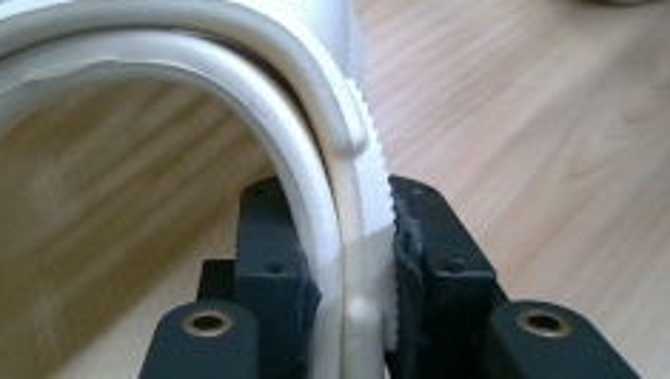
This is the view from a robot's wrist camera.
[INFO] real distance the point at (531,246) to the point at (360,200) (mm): 168
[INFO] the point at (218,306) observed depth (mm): 76
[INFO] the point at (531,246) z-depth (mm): 242
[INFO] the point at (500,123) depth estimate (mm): 266
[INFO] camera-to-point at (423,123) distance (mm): 255
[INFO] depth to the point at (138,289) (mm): 182
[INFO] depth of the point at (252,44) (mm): 90
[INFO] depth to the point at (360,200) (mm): 90
